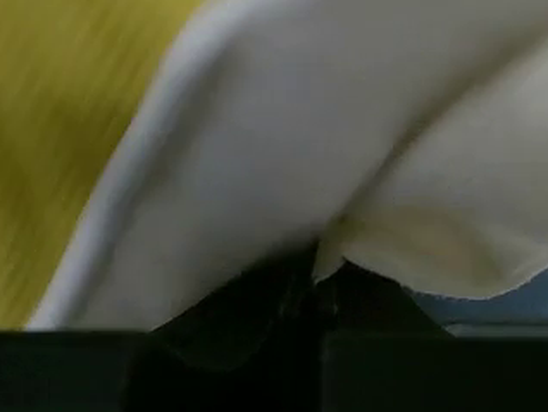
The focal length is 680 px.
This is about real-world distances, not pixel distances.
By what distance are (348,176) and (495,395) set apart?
72mm

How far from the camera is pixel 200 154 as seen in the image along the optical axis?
0.319 feet

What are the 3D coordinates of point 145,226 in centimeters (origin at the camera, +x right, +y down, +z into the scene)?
(-1.8, 0.3, 10.1)

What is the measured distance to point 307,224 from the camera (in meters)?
0.106

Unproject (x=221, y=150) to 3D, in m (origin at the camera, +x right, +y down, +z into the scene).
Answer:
(-0.007, -0.008, 0.097)

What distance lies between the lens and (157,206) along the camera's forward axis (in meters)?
0.100

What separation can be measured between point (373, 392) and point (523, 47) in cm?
7.8

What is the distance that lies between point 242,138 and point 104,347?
0.064 meters

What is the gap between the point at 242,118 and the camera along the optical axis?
95 millimetres

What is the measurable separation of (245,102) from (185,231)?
0.071 feet

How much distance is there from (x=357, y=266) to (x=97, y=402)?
0.238 ft

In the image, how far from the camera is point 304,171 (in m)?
0.100

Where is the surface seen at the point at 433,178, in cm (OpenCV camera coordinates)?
(2.5, -0.4, 10.4)

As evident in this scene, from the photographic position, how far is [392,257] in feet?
0.371

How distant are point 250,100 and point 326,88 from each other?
11 mm

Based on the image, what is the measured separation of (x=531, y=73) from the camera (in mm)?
95

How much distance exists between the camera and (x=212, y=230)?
0.102 meters

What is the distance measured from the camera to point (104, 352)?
0.115 ft
